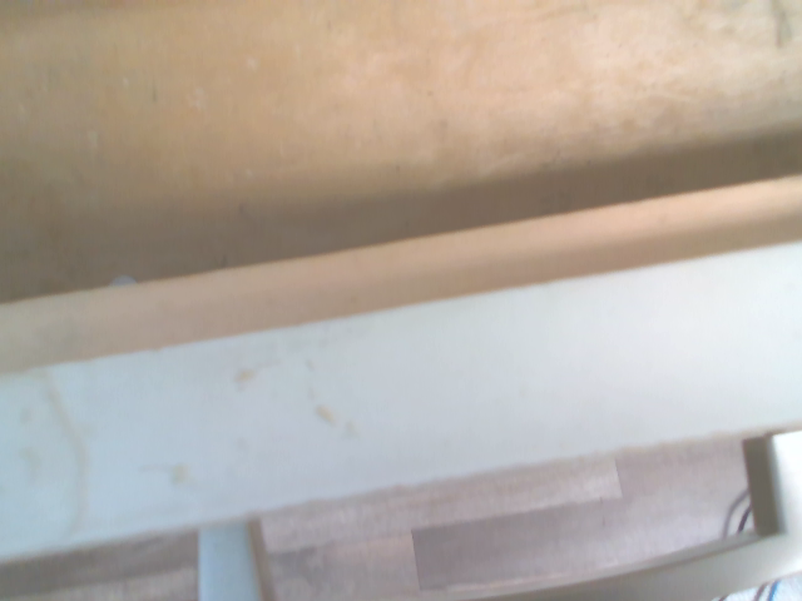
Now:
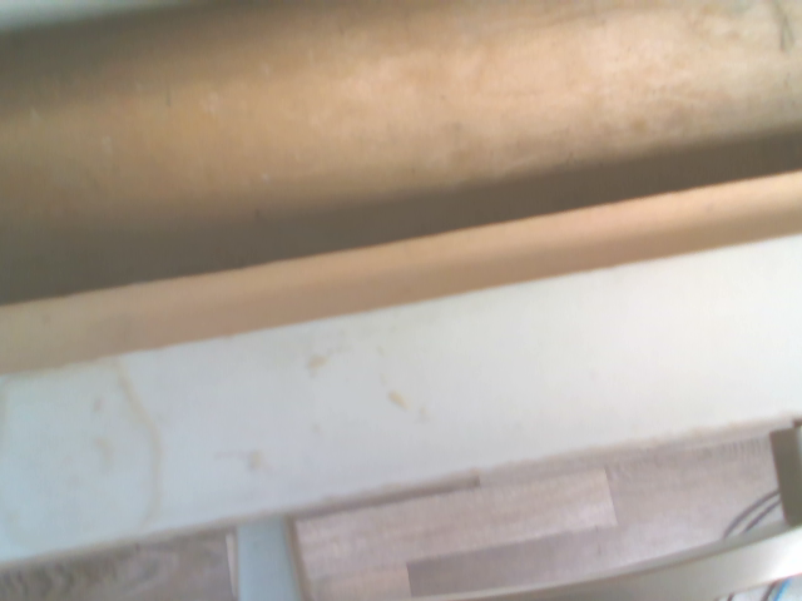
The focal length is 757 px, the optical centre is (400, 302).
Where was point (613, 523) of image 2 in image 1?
[618, 495]
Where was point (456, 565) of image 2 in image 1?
[461, 533]
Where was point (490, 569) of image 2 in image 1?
[494, 537]
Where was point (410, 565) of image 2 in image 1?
[415, 532]
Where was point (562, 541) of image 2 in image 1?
[566, 512]
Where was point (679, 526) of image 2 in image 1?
[685, 499]
